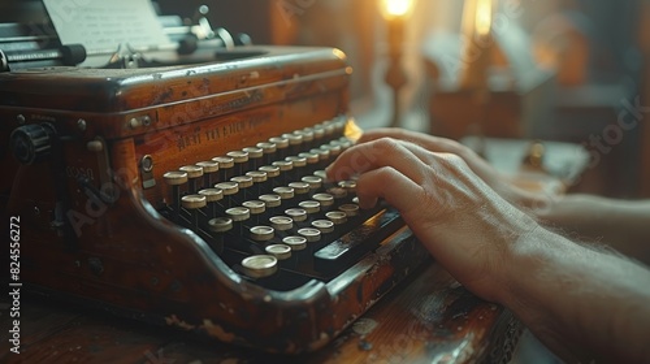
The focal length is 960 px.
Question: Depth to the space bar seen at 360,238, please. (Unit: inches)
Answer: 28.9

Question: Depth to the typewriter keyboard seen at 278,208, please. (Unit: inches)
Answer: 31.0

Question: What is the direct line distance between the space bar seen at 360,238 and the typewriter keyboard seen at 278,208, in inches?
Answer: 3.4

